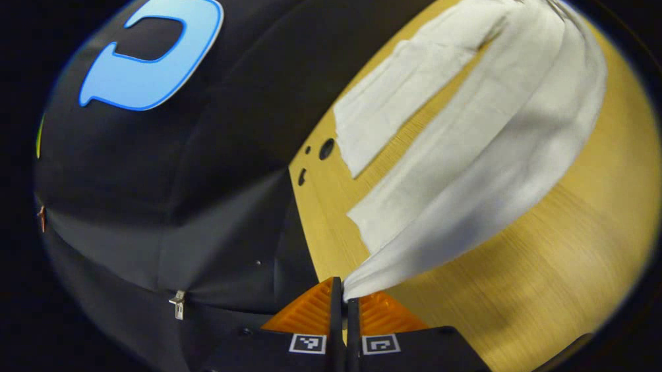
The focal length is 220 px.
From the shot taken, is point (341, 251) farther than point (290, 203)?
No

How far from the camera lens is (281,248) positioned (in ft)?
2.021

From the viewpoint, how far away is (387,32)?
0.407 m

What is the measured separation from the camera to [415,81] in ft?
1.010

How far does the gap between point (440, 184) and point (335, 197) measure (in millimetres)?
200

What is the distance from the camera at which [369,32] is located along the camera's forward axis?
39.3cm

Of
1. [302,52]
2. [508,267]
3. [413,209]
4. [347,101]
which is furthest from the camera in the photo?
[347,101]

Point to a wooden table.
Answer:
(572,255)

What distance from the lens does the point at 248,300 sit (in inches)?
20.96

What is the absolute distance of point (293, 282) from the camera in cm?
60.9

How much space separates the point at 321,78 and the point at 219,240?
56.6 centimetres

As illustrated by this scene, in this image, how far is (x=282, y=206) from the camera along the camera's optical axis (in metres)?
0.628

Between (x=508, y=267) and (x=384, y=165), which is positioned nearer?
(x=508, y=267)

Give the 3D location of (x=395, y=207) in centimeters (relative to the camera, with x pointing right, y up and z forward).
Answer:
(8.2, -3.1, 25.9)

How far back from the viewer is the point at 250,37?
0.961 feet

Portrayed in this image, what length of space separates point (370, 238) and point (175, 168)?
47.5 cm

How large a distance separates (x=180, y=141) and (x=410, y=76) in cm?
50.5

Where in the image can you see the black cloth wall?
(190, 162)

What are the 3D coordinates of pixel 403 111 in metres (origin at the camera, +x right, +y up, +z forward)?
(0.117, 0.139, 0.310)
